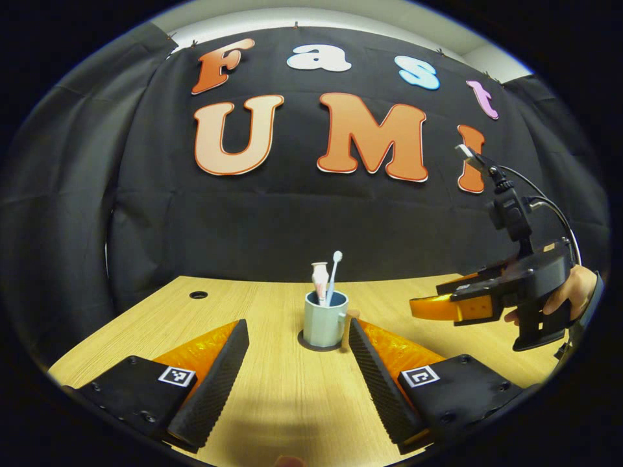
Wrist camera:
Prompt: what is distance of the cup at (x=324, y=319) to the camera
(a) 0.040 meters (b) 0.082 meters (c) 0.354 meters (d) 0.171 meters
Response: c

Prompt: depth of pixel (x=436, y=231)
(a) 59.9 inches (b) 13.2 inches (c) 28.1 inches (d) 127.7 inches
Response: c

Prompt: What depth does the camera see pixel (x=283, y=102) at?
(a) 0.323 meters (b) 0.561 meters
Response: b

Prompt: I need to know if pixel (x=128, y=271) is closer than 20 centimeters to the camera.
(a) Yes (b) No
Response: b

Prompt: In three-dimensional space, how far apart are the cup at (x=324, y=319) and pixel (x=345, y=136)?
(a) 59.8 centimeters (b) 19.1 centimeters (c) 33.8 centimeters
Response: a

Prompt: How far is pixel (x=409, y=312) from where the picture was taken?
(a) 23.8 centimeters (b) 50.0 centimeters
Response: b

